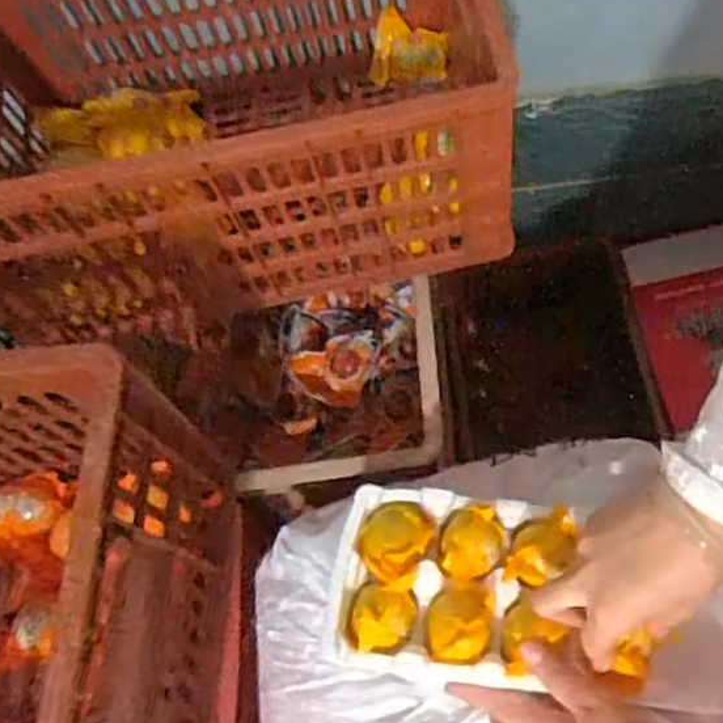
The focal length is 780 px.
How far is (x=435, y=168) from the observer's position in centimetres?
61.6

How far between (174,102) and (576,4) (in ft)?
1.517

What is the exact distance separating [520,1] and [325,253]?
1.297 feet

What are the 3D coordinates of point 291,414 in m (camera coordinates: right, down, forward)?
(-0.073, 0.054, 0.925)

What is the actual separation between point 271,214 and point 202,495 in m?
0.228

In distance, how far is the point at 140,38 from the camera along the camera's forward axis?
0.815 m

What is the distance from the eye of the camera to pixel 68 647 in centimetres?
44.4

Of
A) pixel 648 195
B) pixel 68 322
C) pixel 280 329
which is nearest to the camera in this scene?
pixel 68 322

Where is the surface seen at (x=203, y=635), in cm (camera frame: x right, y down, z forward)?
(-11.2, 20.0, 65.4)

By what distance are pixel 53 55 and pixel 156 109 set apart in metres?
0.106

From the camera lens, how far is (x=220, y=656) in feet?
2.205

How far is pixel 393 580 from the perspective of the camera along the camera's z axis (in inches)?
22.63

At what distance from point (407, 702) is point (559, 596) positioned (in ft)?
0.598

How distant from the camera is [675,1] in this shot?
81.7 cm

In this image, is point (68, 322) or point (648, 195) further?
point (648, 195)

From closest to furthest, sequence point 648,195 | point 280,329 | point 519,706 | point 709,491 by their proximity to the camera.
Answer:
point 709,491
point 519,706
point 280,329
point 648,195

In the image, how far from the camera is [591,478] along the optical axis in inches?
25.38

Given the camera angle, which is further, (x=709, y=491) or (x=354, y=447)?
(x=354, y=447)

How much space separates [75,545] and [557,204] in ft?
3.048

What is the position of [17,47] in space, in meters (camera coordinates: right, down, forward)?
(-0.329, -0.308, 0.786)

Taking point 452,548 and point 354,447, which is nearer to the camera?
point 452,548

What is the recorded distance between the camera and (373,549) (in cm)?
58.9

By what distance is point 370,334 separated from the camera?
0.821 m
